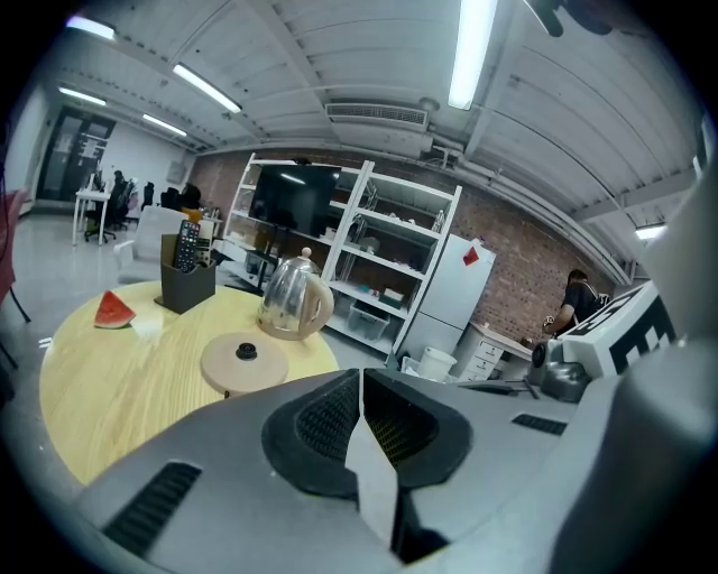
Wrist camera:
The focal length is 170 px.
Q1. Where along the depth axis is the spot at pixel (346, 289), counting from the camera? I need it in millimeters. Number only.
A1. 1777

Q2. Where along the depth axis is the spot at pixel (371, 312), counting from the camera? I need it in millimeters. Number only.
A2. 1745

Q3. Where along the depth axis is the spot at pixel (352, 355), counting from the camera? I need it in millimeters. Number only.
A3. 1689

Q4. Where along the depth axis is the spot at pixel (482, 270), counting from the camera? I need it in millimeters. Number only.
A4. 1438

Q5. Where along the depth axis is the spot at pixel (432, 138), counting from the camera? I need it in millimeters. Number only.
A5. 1478

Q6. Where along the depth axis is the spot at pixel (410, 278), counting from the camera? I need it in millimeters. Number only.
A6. 2168

